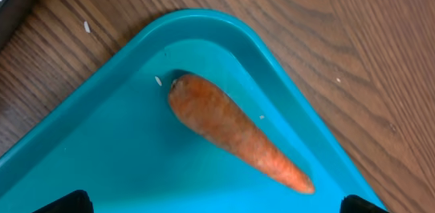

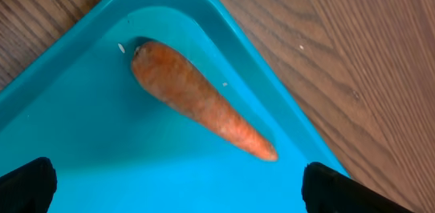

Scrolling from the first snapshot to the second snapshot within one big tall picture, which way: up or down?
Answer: down
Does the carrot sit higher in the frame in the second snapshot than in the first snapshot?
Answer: yes
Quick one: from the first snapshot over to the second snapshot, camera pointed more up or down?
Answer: down
